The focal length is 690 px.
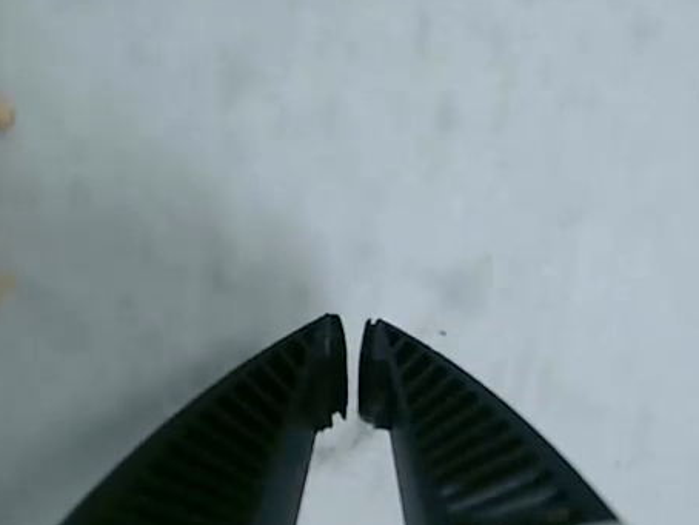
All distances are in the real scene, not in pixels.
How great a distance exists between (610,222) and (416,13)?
72 mm

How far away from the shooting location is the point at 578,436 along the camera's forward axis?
174 mm

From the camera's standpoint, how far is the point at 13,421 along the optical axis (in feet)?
0.468

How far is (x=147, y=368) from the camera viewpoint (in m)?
0.148

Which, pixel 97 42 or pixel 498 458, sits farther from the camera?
pixel 97 42

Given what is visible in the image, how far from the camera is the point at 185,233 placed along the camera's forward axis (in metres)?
0.150

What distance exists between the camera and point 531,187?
0.559 feet

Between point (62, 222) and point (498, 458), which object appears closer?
point (498, 458)

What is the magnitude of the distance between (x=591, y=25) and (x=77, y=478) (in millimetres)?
159

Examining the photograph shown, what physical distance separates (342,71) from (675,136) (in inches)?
3.61

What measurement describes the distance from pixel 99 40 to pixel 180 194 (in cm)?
3.4

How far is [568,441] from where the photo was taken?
0.173m

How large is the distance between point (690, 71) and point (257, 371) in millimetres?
143

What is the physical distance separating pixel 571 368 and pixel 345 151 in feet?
0.260

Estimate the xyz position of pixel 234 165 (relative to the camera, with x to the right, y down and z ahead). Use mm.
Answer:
(-25, -21, 152)

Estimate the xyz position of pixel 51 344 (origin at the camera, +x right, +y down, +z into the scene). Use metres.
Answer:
(-0.059, 0.016, 0.144)

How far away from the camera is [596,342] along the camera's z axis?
0.574 feet

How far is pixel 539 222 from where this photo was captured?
0.561 feet

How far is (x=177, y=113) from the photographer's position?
149mm

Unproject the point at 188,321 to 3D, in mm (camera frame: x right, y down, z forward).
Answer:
(-34, 12, 150)
